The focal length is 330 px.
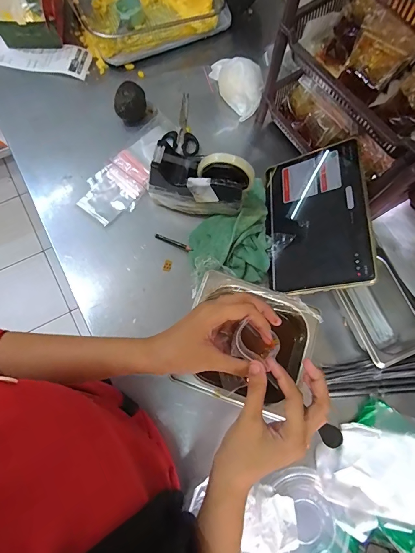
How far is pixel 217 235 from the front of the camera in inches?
22.27

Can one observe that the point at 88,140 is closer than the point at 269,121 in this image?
Yes

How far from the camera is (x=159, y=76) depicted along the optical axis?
2.354ft

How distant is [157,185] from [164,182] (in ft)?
0.048

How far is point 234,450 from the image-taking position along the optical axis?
299mm

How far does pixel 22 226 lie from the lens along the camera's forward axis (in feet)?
4.831

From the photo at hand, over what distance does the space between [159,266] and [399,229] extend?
0.446m

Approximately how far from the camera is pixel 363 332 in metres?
0.524

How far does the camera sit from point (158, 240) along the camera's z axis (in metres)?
0.587

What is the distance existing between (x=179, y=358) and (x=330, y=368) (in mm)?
306

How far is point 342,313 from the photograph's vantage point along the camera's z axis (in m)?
0.569

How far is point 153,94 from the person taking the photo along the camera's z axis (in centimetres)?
73.6

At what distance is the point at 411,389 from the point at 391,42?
52.6 cm

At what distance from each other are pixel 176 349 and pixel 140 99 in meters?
0.504

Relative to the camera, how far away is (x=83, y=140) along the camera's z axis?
64.0 centimetres

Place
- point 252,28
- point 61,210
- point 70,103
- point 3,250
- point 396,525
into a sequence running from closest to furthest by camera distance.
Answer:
1. point 396,525
2. point 61,210
3. point 70,103
4. point 252,28
5. point 3,250

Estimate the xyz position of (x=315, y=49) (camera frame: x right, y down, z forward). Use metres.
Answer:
(0.179, -0.377, 0.553)

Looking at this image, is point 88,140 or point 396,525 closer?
point 396,525

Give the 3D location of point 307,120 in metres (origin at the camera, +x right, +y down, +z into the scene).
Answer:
(0.189, -0.296, 0.631)

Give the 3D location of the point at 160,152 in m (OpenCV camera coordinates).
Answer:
(-0.072, -0.191, 0.514)

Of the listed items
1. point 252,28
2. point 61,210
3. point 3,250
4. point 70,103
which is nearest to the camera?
point 61,210

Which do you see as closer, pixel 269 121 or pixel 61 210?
pixel 61 210

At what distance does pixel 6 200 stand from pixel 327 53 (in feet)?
4.895
